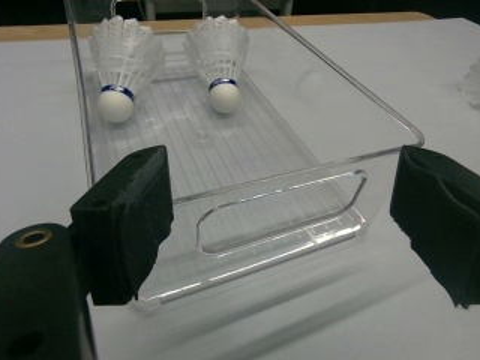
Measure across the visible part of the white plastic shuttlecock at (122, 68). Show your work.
Real span: about 5.3 cm
Opposite edges: (98, 72), (162, 63)
Span in the image = sqrt((162 - 98)^2 + (72 - 63)^2) = 65 px
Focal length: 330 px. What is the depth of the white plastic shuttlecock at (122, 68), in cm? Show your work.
Distance from the camera = focal length * real span / span in the image = 330 * 5.3 / 65 = 26.9 cm
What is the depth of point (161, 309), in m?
0.17
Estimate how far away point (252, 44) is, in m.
0.32
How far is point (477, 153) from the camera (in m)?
0.30
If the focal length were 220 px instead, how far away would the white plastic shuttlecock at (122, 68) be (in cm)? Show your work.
Distance from the camera = focal length * real span / span in the image = 220 * 5.3 / 65 = 17.9 cm
